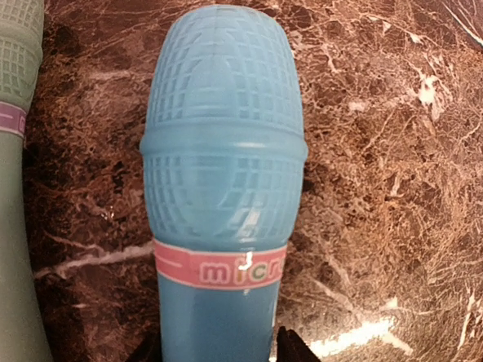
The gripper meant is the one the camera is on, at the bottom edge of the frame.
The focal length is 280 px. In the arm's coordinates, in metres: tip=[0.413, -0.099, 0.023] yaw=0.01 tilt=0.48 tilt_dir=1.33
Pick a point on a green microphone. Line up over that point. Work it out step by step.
Green microphone: pixel (2, 30)
Going straight down, the gripper lands at: (221, 345)
Offset right in the image ≈ -0.072 m
Offset up in the image ≈ 0.107 m
Image right, in the arm's axes = (cos(yaw), sin(yaw)) = (cos(0.01), sin(0.01)) = (1.000, 0.010)
Image up, in the arm's axes = (-sin(yaw), cos(yaw)) = (-0.010, 1.000)
Move = offset right × image right + offset up × image up = -0.072 × (1.000, 0.010) + 0.107 × (-0.010, 1.000) = (-0.073, 0.106) m
New position = tip + move = (0.413, -0.099) + (-0.073, 0.106) = (0.340, 0.007) m
Length of the move = √((-0.073)² + 0.106²) = 0.129 m
Lined up to begin with (within 0.02 m)? 0.129 ≥ 0.02, so no
